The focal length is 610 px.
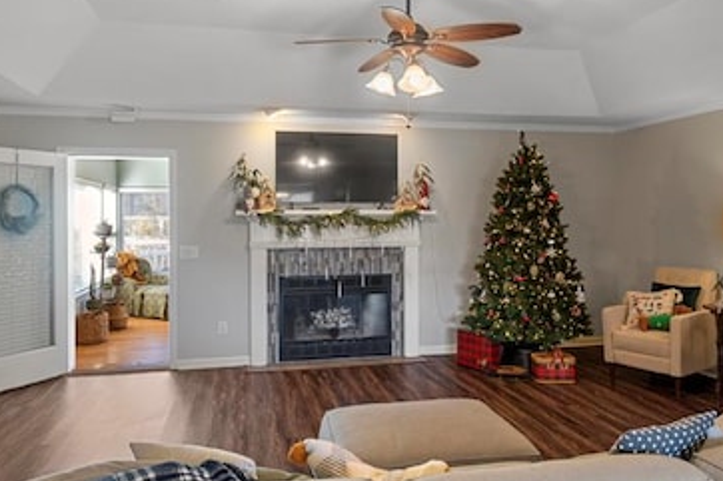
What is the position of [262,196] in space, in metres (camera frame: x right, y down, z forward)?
(-0.94, -0.43, 5.82)

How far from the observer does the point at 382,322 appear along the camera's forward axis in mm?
6308

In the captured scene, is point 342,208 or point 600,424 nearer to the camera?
point 600,424

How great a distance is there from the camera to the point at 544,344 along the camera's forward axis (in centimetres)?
556

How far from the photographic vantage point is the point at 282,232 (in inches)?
235

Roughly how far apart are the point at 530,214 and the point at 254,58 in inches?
113

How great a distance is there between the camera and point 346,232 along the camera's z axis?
6103mm

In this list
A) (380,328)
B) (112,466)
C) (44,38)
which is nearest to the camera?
(112,466)

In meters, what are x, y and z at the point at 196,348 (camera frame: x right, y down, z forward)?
(-1.56, 1.01, 5.90)

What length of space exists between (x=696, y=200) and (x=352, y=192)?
10.5ft

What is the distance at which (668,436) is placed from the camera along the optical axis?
190 cm

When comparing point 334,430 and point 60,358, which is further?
point 60,358

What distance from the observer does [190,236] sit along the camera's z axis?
19.3 ft

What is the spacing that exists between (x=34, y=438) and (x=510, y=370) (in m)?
3.81

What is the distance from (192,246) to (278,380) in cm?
152

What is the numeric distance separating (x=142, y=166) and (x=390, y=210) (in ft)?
16.4

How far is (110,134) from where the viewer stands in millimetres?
5709

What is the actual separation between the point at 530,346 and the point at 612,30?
113 inches

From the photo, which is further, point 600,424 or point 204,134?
point 204,134

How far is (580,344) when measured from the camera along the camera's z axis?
6.70 meters

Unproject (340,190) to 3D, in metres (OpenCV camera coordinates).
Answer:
(-0.20, -0.50, 6.05)

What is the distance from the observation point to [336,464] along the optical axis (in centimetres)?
207

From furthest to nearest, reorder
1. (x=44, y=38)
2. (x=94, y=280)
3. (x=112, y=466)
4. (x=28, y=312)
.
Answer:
(x=94, y=280), (x=28, y=312), (x=44, y=38), (x=112, y=466)
